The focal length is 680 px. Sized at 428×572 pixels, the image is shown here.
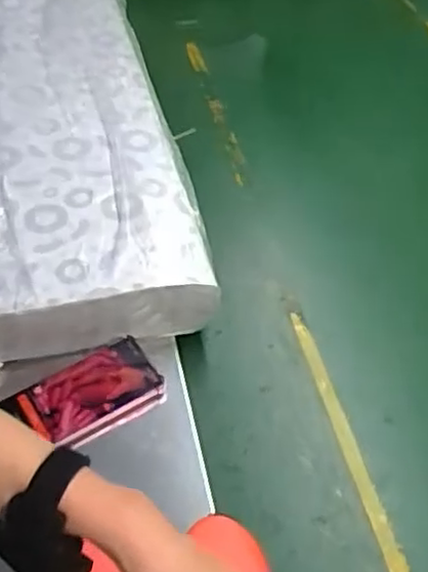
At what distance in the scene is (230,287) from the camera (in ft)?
2.789

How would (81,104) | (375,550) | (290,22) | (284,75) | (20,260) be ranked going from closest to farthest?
(375,550) < (20,260) < (81,104) < (284,75) < (290,22)

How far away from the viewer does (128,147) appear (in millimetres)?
859

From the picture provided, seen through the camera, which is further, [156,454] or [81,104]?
[81,104]

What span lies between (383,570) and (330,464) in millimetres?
108

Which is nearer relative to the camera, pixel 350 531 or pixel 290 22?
pixel 350 531

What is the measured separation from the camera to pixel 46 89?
36.39 inches

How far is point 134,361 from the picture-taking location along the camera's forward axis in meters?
0.735

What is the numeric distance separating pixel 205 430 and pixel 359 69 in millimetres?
750

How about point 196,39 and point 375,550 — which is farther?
point 196,39

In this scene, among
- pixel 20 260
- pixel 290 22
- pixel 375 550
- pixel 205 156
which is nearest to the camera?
pixel 375 550

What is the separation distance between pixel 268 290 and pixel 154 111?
282mm

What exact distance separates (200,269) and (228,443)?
0.609 ft

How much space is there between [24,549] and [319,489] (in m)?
0.331

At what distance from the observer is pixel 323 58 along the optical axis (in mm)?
1201

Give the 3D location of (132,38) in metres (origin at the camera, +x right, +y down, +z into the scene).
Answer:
(-0.123, -0.374, 1.022)

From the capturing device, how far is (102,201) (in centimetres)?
79.3

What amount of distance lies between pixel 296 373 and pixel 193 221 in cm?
21.0

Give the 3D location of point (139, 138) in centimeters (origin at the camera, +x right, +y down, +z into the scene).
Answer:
(-9.5, -18.9, 87.2)

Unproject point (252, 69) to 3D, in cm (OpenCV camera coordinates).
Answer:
(6.7, -37.6, 117.8)

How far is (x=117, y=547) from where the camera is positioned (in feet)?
1.351

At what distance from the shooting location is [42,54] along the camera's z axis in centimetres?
97.9

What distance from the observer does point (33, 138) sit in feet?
2.844
